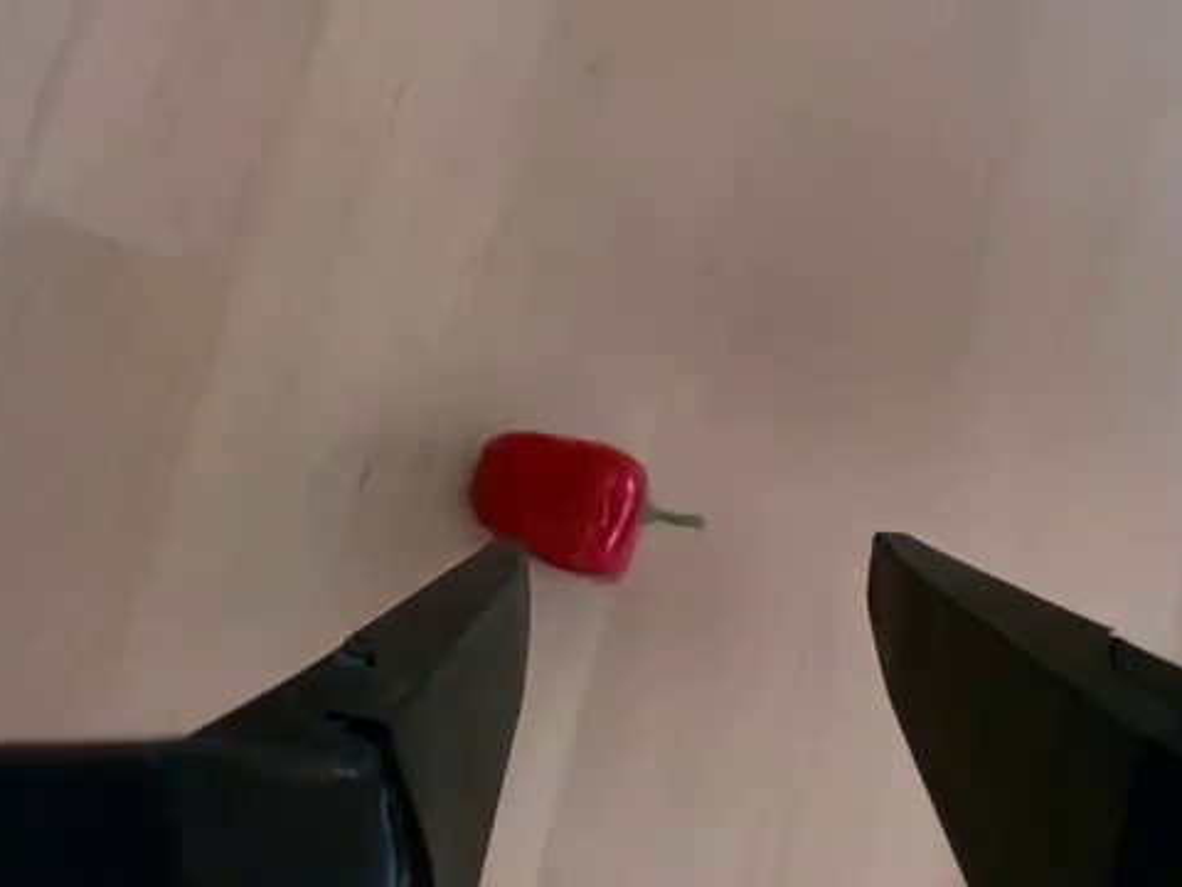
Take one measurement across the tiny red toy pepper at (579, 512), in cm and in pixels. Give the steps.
True size ≈ 2.6 cm
Edges: (554, 564), (612, 450)
Size in pixels = √((612 - 554)² + (564 - 450)²) = 128 px
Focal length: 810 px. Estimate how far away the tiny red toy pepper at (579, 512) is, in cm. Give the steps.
Depth = focal length · true size / size in pixels = 810 · 2.6 / 128 = 16.5 cm
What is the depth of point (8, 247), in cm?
16.5
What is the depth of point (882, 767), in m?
0.193
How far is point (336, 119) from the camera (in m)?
0.177
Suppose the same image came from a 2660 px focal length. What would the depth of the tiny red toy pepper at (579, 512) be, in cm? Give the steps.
Depth = focal length · true size / size in pixels = 2660 · 2.6 / 128 = 54.0 cm
